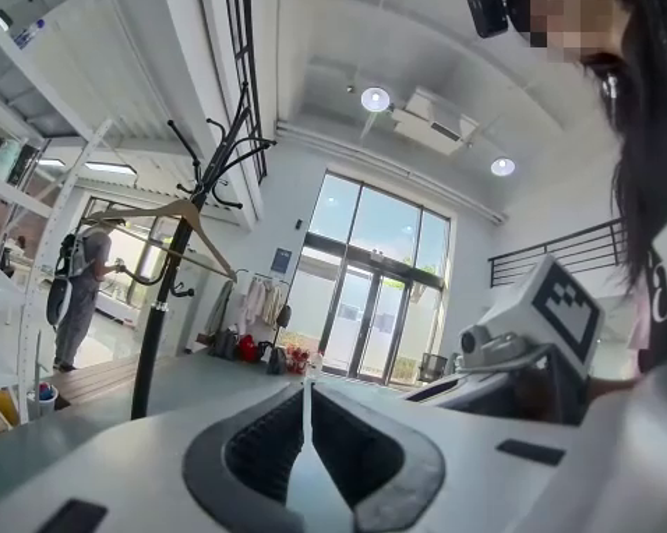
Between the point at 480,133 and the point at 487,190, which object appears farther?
the point at 487,190

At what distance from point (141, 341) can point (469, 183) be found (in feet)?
27.169

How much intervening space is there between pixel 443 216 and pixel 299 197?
3.941 m

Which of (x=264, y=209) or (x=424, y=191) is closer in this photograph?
(x=264, y=209)

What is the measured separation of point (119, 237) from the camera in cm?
328.4

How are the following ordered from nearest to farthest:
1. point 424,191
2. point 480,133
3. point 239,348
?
point 239,348 → point 480,133 → point 424,191

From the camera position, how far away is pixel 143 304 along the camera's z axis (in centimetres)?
280.4

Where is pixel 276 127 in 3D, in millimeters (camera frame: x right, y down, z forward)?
(-1215, -3208, 4258)

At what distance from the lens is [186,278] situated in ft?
10.175

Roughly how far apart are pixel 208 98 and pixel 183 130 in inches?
37.52

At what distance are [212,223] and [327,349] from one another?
11.267 feet

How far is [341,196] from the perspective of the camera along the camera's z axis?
15.926 ft

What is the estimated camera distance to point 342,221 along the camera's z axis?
15.470ft

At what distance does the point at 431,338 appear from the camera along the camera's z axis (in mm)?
4716

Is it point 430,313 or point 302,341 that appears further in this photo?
point 430,313

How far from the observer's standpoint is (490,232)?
555.4 cm

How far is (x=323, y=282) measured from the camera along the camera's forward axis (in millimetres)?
4283

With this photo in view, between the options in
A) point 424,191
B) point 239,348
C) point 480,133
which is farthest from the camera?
point 424,191

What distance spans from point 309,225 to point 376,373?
345.9 cm

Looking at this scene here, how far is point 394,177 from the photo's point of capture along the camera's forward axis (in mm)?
5004

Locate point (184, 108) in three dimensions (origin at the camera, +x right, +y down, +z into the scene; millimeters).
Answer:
(-1205, -1377, 1294)

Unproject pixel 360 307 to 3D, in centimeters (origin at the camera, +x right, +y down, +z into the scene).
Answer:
(58.8, 87.4, 444.4)

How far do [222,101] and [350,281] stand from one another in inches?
148.94
